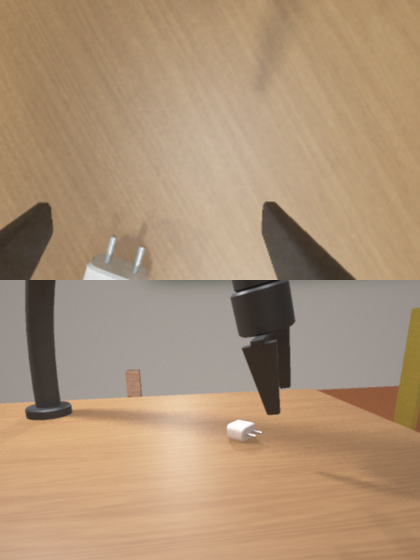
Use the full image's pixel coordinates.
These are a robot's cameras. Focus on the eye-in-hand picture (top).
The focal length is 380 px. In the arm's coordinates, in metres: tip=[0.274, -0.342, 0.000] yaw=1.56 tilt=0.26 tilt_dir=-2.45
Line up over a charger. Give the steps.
Charger: pixel (113, 279)
Going straight down, the gripper lands at: (184, 183)
Offset right in the picture ≈ -0.038 m
Offset up in the picture ≈ -0.054 m
Picture right, in the arm's axes = (cos(yaw), sin(yaw)) = (cos(1.56), sin(1.56)) = (0.011, 1.000)
Picture up, in the arm's axes = (-sin(yaw), cos(yaw)) = (-1.000, 0.011)
Move = offset right * picture right + offset up * picture up = -0.038 * (0.011, 1.000) + (-0.054) * (-1.000, 0.011) = (0.054, -0.039) m
Target = tip + move = (0.274, -0.342) + (0.054, -0.039) = (0.328, -0.381) m
Length of the move = sqrt(0.054^2 + (-0.039)^2) = 0.067 m
Lined up already (within 0.02 m)? 0.067 >= 0.02, so no
